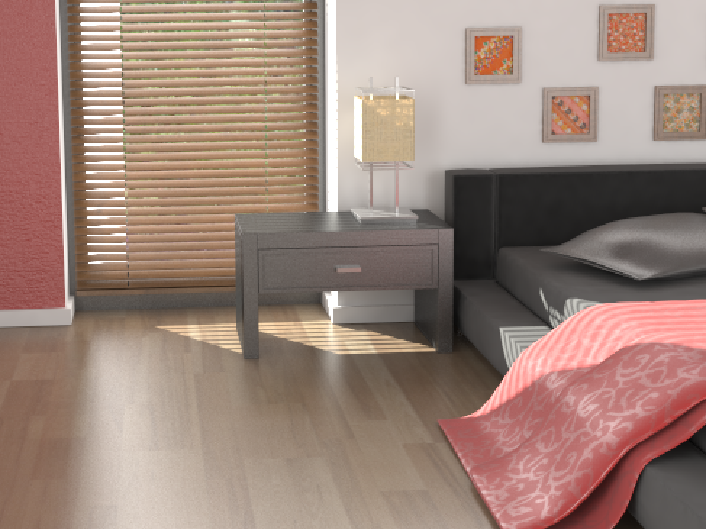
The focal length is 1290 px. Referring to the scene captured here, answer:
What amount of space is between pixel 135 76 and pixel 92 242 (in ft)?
2.16

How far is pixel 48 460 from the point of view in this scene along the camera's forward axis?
3344mm

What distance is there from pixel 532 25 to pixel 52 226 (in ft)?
6.19

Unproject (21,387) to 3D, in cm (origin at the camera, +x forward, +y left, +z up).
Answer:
(395, 103, -39)

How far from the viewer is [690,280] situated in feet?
13.4

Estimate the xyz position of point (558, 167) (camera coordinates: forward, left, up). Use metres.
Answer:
(4.65, -0.73, 0.35)

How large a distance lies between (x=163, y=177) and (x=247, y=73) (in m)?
0.51

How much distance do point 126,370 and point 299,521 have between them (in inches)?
52.1

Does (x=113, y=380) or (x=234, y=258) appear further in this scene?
(x=234, y=258)

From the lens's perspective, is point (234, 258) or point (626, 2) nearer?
point (626, 2)

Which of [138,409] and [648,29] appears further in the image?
[648,29]

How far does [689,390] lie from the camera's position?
9.59 feet

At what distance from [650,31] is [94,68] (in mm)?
2030

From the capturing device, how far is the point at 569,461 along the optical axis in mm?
3020

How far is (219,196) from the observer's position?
4.95 metres

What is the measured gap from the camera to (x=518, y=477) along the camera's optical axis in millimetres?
3130

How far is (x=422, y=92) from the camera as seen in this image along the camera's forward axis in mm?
4647

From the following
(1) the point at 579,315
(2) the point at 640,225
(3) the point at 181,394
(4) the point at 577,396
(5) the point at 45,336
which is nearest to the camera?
(4) the point at 577,396

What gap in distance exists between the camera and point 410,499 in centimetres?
314

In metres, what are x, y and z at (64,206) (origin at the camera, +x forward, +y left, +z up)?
(4.74, 1.08, 0.21)

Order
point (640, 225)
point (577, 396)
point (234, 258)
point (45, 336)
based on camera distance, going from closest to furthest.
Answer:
point (577, 396) < point (640, 225) < point (45, 336) < point (234, 258)

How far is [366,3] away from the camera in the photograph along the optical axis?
4551mm

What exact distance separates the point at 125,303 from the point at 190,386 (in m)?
1.05
